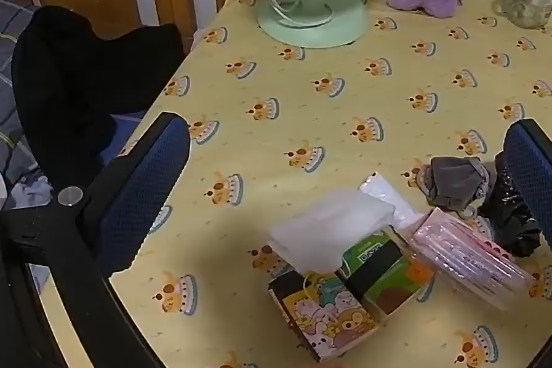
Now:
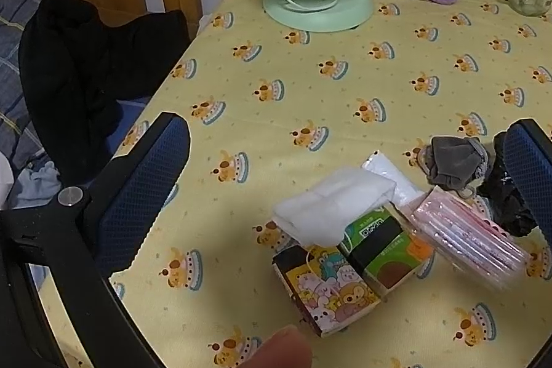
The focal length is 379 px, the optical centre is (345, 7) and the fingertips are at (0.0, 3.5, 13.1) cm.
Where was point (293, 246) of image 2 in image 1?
[290, 272]
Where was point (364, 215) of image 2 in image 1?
[362, 240]
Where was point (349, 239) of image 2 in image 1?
[347, 264]
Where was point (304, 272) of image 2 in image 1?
[301, 298]
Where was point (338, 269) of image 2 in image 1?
[336, 295]
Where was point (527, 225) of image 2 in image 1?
[529, 245]
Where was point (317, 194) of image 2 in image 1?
[314, 217]
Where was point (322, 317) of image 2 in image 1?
[320, 343]
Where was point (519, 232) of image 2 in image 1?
[521, 253]
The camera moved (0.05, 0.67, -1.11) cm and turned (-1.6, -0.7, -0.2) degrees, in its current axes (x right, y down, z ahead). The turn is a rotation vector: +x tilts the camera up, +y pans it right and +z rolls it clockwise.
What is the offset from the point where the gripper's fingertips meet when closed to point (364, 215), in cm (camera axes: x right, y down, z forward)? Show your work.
Match in image 1: (362, 240)
Lens distortion: too large to triangulate
Depth by eye ≈ 25.6 cm
Right of the camera ≈ 1.4 cm
Down from the camera ≈ 15.7 cm
From the fingertips = (right, down, depth) - fingertips = (1.4, 15.7, 25.6) - (0.0, 3.5, 13.1) = (1.4, 12.2, 12.5) cm
Would closing now pinch that exact spot? no
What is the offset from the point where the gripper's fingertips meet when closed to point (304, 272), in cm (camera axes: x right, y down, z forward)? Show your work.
Match in image 1: (301, 298)
Lens distortion: too large to triangulate
Depth by eye ≈ 22.6 cm
Right of the camera ≈ -3.0 cm
Down from the camera ≈ 19.2 cm
From the fingertips = (right, down, depth) - fingertips = (-3.0, 19.2, 22.6) - (0.0, 3.5, 13.1) = (-3.0, 15.7, 9.5) cm
Would closing now pinch that exact spot? no
